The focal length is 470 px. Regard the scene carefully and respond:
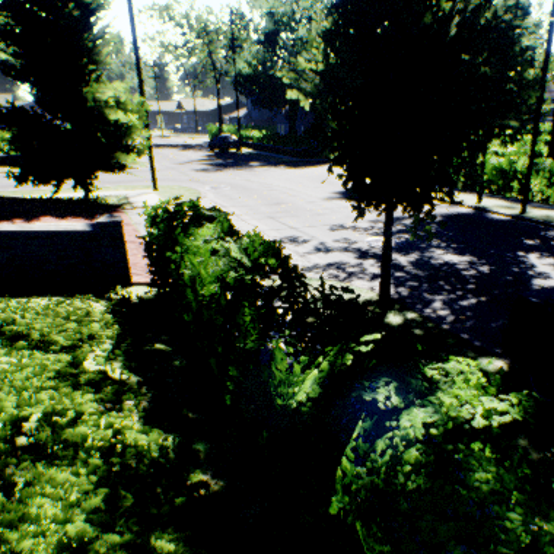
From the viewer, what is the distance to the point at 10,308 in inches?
308

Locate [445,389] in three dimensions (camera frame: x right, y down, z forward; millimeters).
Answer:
(1127, 756, 2922)

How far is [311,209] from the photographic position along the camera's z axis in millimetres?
18435

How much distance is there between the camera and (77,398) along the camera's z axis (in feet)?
15.4

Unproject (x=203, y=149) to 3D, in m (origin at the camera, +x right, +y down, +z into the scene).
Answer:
(-7.51, -13.70, 54.14)

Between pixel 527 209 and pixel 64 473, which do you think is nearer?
pixel 64 473

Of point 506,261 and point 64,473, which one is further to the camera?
point 506,261

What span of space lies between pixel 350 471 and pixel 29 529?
6.57 feet

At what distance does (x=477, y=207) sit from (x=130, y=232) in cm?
1274

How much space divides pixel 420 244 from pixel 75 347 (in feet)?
31.4

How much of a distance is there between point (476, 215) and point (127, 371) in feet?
49.1

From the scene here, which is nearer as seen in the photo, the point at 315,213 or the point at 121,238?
the point at 121,238

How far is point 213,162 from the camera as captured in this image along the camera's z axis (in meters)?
38.4

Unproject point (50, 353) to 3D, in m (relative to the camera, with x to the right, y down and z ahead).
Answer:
(-2.61, 0.94, 5.95)

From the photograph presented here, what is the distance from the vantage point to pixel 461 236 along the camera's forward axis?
13666mm

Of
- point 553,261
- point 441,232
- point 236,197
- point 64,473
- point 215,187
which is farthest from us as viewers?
point 215,187

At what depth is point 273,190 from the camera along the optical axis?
2362 centimetres

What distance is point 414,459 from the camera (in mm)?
2098

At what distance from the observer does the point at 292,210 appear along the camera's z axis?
59.6 ft

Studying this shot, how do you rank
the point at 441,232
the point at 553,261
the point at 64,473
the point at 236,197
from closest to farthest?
the point at 64,473
the point at 553,261
the point at 441,232
the point at 236,197

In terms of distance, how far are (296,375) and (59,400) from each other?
8.54 feet

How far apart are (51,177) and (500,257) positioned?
53.0ft

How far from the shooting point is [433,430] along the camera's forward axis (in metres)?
2.35
